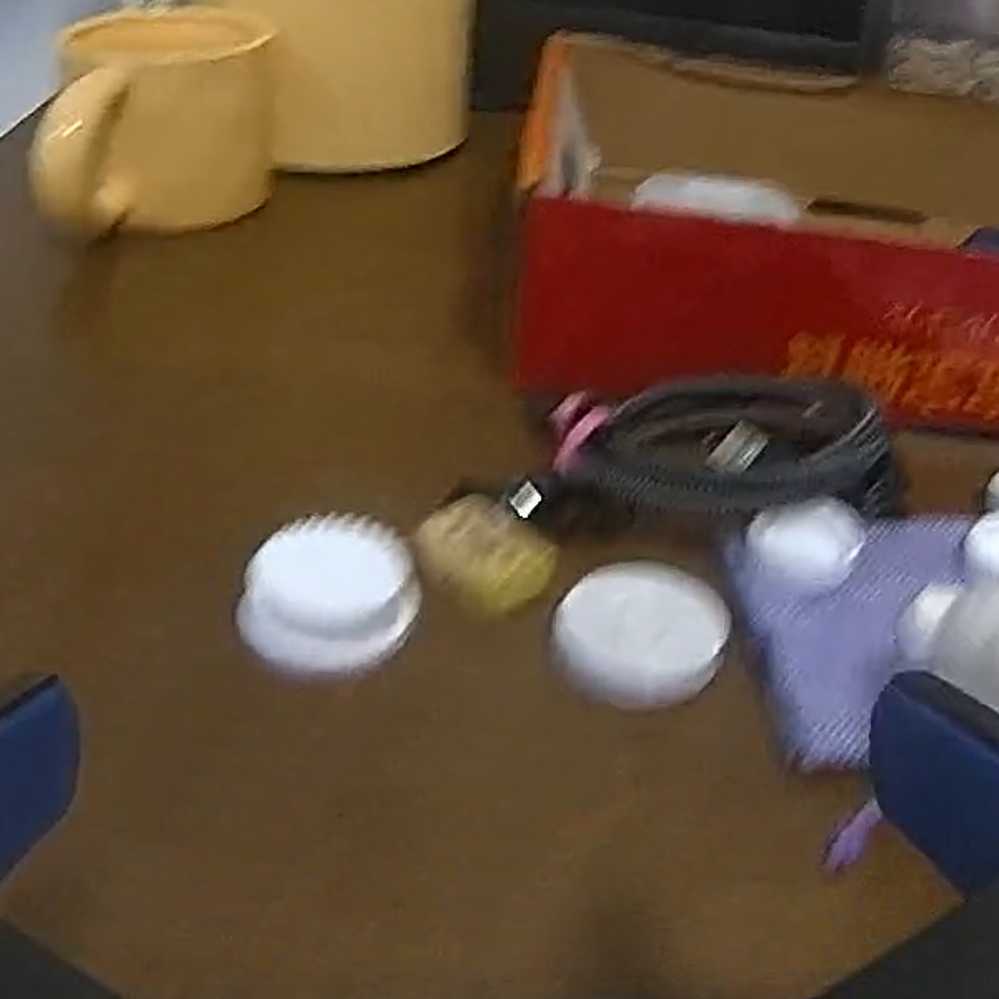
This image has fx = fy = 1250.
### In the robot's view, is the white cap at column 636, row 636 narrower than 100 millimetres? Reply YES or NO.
YES.

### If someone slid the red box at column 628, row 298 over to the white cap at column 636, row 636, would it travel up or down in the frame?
down

